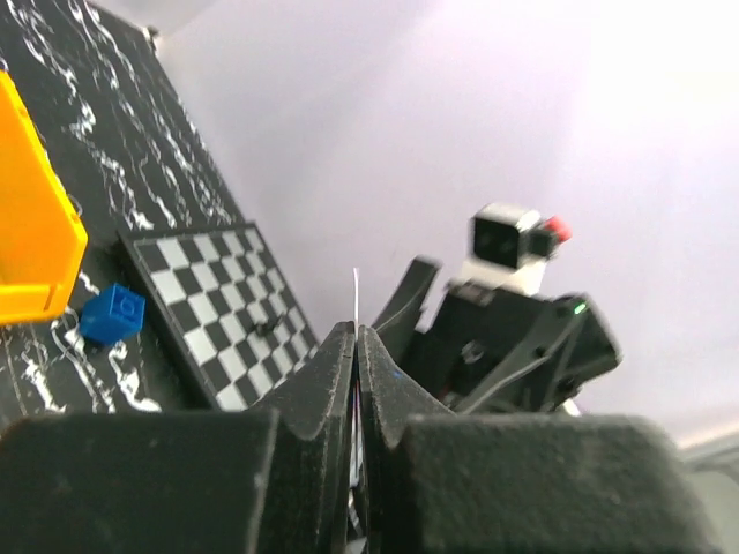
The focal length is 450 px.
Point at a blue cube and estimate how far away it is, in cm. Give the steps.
Pixel: (111, 317)
Edge pixels: (101, 344), (125, 287)
Size in pixels = √((125 − 101)² + (344 − 287)²) = 62 px
True size ≈ 5.3 cm
Depth = focal length × true size ÷ size in pixels = 450 × 5.3 ÷ 62 = 38.5 cm
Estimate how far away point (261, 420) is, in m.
0.034
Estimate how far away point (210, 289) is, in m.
0.548
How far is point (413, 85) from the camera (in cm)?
70.9
